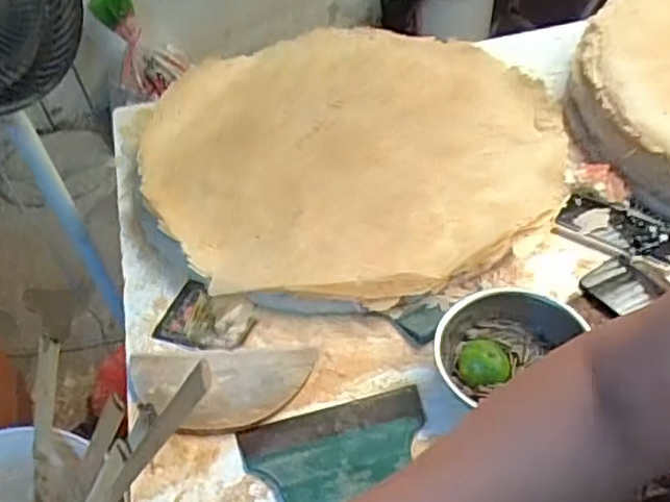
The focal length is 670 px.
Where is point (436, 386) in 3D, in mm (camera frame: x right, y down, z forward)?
(112, 151, 737)

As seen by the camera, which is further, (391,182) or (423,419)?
(391,182)

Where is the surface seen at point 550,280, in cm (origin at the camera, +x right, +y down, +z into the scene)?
(27.4, 3.8, 83.3)

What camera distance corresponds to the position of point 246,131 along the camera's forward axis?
1.020m

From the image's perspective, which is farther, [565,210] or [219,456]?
[565,210]

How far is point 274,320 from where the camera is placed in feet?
2.648

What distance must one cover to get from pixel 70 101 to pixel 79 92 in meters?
0.060

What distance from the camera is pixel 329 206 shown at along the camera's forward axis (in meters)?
0.917

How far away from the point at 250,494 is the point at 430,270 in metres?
0.337

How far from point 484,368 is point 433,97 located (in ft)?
1.714

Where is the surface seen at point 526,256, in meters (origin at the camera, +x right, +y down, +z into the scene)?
(0.246, 0.007, 0.844)

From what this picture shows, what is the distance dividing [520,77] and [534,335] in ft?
1.670

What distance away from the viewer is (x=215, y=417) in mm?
715

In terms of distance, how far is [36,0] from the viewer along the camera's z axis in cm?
87.4

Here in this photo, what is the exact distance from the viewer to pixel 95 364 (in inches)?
64.40

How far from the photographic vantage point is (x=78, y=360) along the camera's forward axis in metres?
1.679

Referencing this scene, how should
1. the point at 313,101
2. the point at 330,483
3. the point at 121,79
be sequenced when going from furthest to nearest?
the point at 121,79 → the point at 313,101 → the point at 330,483

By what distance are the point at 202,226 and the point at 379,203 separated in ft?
0.801

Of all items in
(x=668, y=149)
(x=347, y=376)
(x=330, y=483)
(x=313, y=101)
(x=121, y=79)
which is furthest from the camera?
(x=121, y=79)

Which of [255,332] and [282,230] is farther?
[282,230]

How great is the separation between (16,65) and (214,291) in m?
0.379

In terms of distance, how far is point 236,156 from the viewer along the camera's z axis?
0.999 m

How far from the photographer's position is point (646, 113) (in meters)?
0.894
